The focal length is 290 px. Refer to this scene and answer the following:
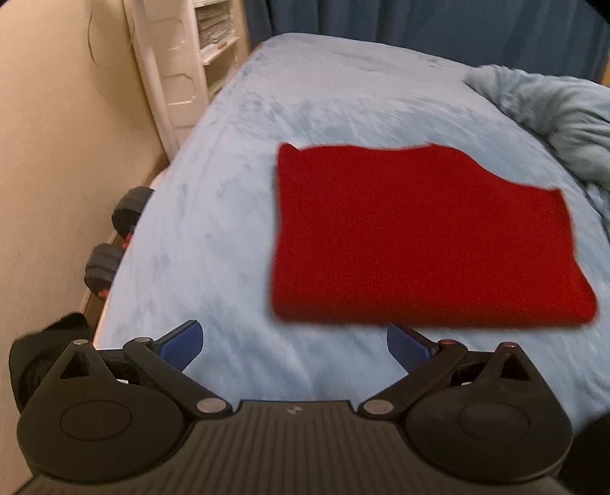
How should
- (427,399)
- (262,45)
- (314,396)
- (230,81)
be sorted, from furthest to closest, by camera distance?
1. (262,45)
2. (230,81)
3. (314,396)
4. (427,399)

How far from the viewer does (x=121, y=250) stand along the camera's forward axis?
0.680m

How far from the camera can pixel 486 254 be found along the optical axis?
0.310 m

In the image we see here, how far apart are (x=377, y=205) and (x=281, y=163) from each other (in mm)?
145

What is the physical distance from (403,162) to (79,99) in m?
0.859

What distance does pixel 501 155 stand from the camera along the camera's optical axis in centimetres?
51.7

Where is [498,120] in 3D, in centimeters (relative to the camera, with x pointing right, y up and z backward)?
(62.1, 41.8, -64.8)

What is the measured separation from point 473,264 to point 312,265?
0.663 feet

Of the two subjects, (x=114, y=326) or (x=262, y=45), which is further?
(x=262, y=45)

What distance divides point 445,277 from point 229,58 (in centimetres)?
134.5

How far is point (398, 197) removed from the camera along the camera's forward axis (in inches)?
13.90

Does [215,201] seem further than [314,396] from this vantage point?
Yes

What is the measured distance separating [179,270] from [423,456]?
1.071 feet

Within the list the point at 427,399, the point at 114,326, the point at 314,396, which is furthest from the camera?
the point at 114,326

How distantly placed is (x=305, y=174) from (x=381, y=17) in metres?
1.199

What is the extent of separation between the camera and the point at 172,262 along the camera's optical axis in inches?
12.89

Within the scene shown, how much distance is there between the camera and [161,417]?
0.169ft

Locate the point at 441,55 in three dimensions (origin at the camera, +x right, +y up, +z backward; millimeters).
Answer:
(694, 976, -998)

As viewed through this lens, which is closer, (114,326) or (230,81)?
(114,326)

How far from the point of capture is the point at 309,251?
0.963ft

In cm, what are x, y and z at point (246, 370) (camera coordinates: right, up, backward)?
(-5.0, -11.1, -25.2)

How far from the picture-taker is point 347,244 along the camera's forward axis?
0.305 m

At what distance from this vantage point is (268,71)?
71.9 cm
